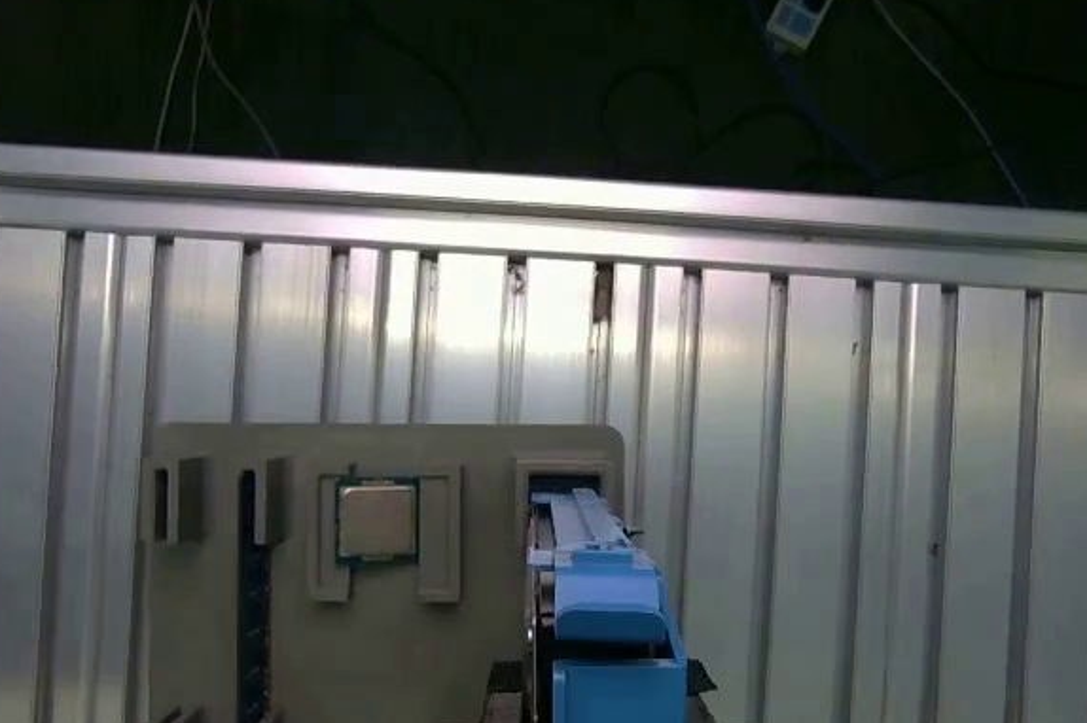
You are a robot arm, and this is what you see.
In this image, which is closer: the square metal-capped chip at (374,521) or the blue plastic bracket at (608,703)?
It's the blue plastic bracket.

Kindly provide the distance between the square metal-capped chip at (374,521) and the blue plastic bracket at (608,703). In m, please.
Approximately 0.219 metres.

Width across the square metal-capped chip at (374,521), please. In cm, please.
Maybe 3.2 centimetres.

